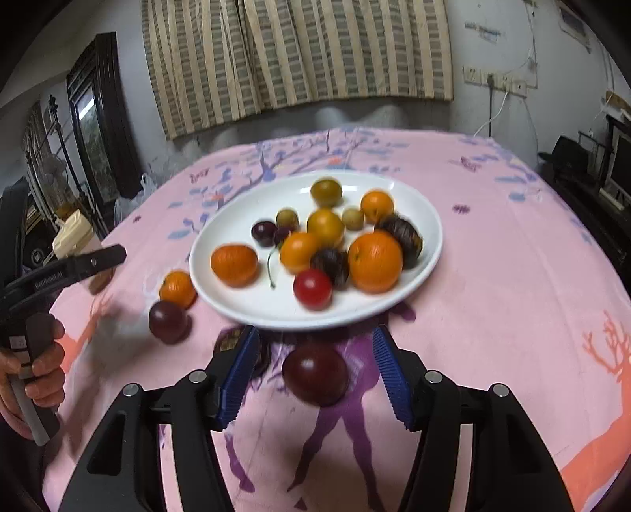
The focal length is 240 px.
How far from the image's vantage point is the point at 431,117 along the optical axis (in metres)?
0.815

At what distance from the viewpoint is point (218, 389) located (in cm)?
7.0

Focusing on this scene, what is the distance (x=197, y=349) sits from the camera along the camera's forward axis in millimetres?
182

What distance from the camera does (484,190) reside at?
0.290 metres

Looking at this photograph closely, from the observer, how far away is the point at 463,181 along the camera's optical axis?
0.320m

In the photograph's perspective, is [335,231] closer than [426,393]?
No

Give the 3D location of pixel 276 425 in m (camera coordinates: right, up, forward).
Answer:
(-0.026, -0.102, 0.132)

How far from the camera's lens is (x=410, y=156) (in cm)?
42.2

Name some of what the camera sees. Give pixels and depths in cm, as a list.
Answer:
- white plate (221, 291): 20.6 cm
- dark plum (315, 373): 12.4 cm

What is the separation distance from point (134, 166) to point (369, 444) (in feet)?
5.818

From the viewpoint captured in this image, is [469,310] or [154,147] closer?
[469,310]

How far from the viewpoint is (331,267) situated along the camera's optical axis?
18.0 centimetres

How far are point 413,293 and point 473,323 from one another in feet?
0.185

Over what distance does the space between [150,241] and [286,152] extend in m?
0.360

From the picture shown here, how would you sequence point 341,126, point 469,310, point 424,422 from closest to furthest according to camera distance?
point 424,422, point 469,310, point 341,126

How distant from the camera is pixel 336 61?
2.216ft

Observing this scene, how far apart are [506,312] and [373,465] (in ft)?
0.503

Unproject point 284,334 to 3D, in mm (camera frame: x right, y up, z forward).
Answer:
(-25, -51, 182)
